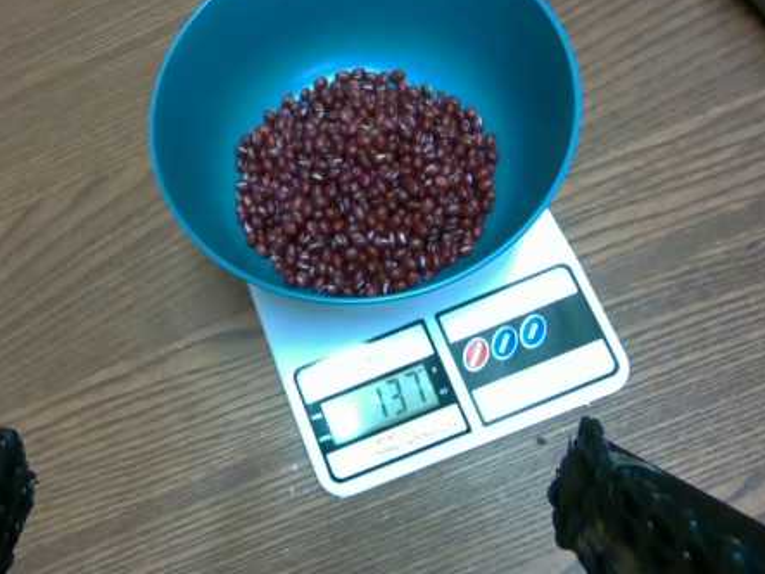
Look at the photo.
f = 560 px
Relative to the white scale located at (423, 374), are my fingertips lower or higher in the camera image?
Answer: Lower.
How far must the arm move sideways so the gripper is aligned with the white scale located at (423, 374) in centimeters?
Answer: Right by 5.7 cm.
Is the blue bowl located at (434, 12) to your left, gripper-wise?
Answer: No.
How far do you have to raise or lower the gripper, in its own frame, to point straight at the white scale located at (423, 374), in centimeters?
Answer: Down by 9.0 cm.
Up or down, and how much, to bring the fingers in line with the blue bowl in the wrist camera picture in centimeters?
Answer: Up by 6.3 cm.
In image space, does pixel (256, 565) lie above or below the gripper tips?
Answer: Below.
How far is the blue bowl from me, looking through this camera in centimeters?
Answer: 26.3 cm.
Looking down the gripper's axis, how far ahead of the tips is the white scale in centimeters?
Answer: 14.4 cm.
